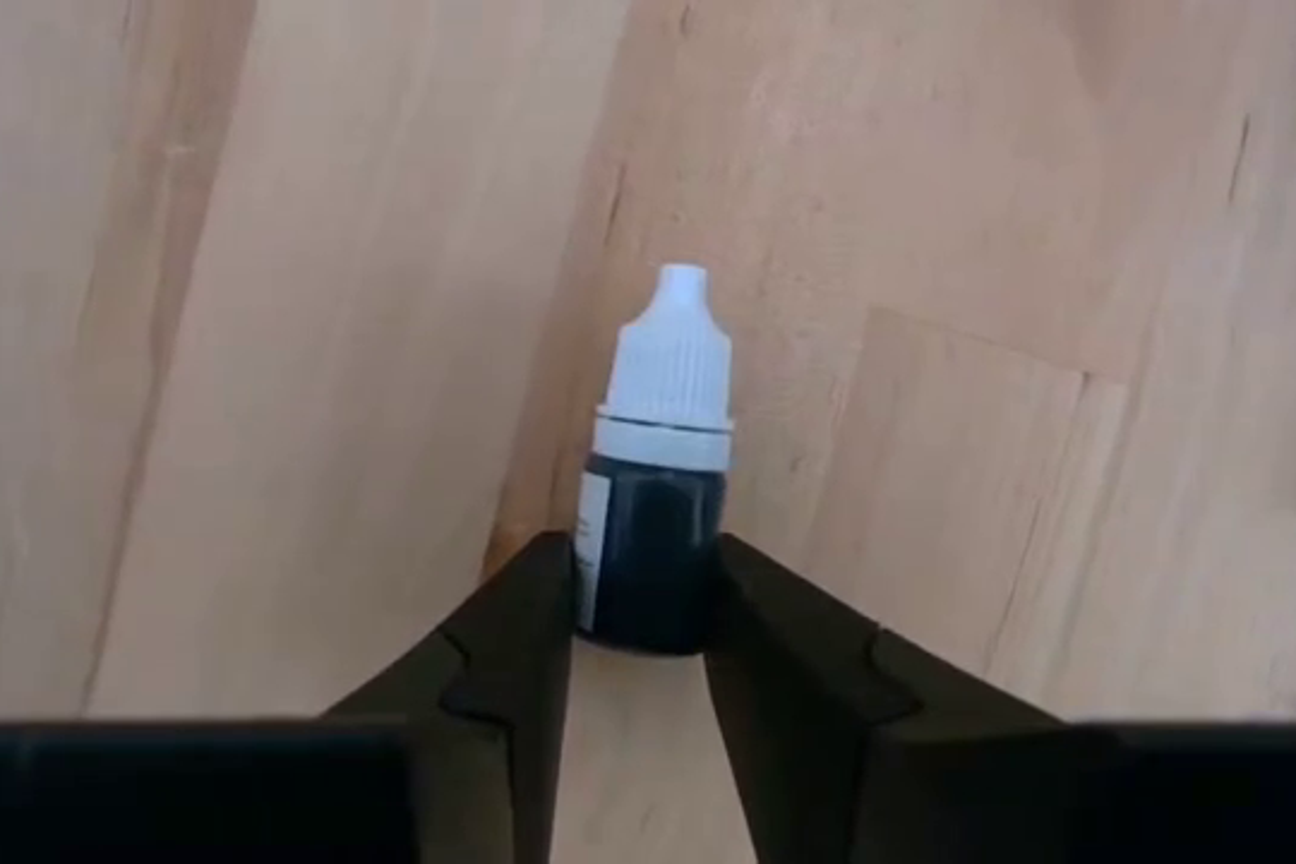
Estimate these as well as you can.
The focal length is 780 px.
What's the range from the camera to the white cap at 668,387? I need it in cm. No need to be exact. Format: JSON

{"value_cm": 9}

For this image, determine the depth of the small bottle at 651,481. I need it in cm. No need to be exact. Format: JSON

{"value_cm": 9}

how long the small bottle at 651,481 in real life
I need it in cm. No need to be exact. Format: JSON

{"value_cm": 5}

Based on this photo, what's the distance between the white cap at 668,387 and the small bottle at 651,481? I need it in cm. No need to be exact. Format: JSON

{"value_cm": 1}

